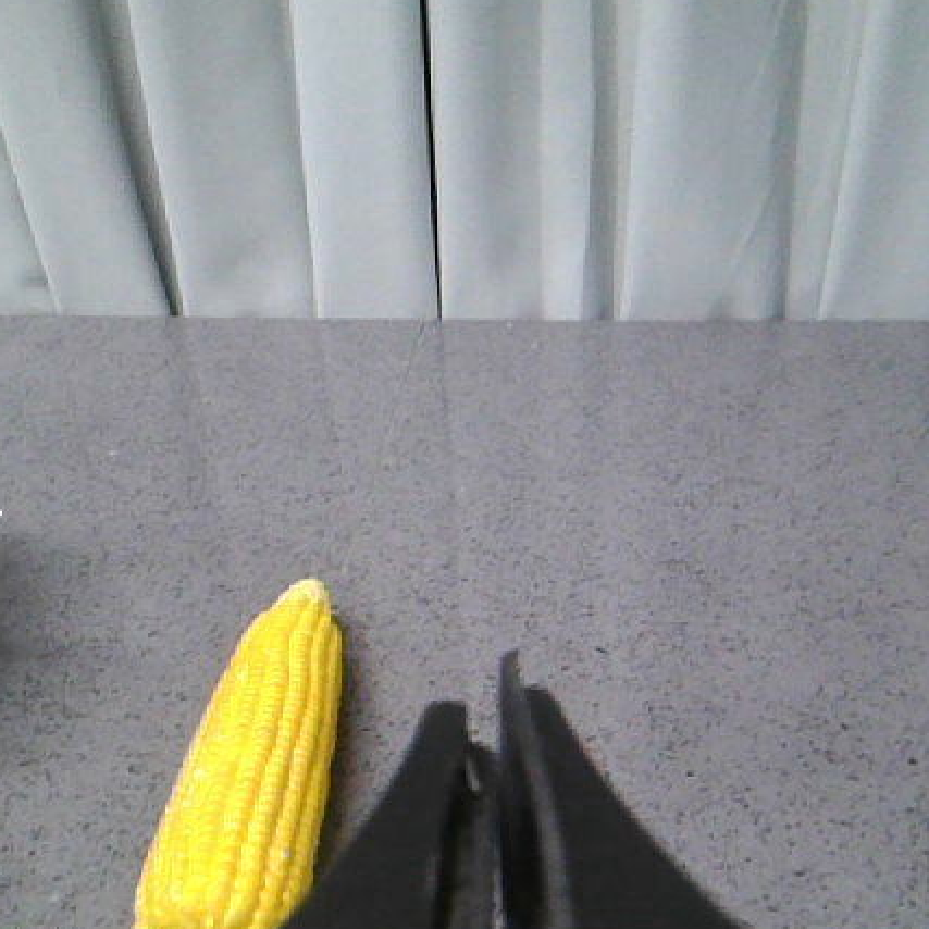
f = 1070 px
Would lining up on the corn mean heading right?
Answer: No
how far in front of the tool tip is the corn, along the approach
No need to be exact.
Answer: 0.16 m
